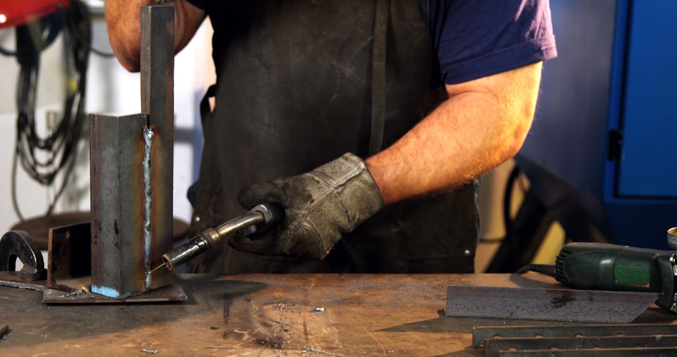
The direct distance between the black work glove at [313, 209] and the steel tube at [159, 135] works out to 0.22 m.
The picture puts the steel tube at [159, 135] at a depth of 1.33 m.
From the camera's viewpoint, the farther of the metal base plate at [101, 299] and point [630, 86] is point [630, 86].
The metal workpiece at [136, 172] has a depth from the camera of 1.32 m.
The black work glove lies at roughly 1.42 m from the camera.
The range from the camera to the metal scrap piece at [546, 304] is 1.34 m.
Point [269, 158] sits 1.67 m from the camera.
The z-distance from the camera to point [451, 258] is 1.74 m.
